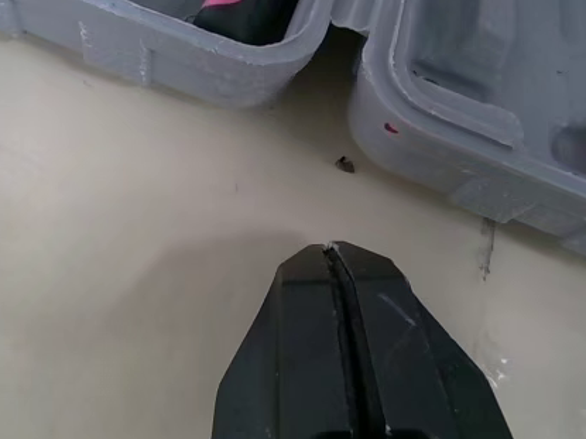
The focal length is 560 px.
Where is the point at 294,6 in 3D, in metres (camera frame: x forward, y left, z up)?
(0.109, 0.000, 0.043)

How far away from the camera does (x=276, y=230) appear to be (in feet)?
0.345

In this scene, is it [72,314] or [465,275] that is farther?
[465,275]

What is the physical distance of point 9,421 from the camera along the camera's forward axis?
86mm

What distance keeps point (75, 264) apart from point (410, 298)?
55mm

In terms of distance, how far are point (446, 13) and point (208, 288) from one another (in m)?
0.083

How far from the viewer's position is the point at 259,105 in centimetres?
11.0

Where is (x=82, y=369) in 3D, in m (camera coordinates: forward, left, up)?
(0.086, 0.033, -0.024)

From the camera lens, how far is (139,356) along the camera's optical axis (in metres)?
0.089

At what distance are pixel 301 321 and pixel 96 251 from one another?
0.136 ft

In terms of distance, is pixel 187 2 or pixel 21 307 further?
pixel 187 2

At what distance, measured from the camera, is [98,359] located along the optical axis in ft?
0.285

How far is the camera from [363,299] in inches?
2.94

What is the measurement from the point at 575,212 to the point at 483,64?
40 mm

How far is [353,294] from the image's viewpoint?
0.257 feet

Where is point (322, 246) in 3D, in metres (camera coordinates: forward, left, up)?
(0.101, -0.005, -0.005)

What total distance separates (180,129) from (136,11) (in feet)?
0.072

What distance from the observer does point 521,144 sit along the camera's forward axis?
10.0 centimetres

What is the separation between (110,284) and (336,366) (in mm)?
45

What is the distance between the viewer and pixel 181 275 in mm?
95
